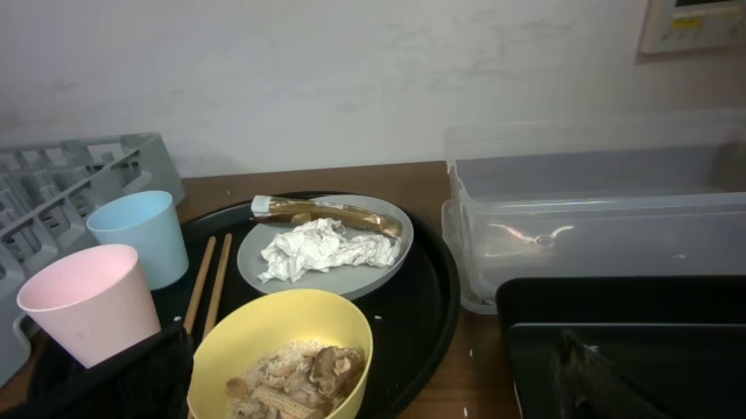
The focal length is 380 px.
[request] How much farther forward along the tool axis is the grey plate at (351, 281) than the fingertips in centimeters? Reply in plain English.
[reply] The grey plate lies ahead of the gripper tips, along the gripper axis, by 23.6 cm.
[request] Which way is the wooden chopstick at (190, 315) from the gripper, left or right? Reply in plain English.
[reply] Aligning the TCP with the wooden chopstick at (190, 315) requires a shift to the left.
[request] Is the grey plate located on the left relative to the gripper in this image?
[reply] yes
[request] Relative to the gripper, how far over to the left or right is the yellow bowl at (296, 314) in centimeters? Reply in plain English.
[reply] The off-center distance of the yellow bowl from the gripper centerline is 5.8 cm to the left.
[request] 10 cm forward along the gripper axis — would that still leave it short of the wooden chopstick at (190, 315)?
[reply] yes
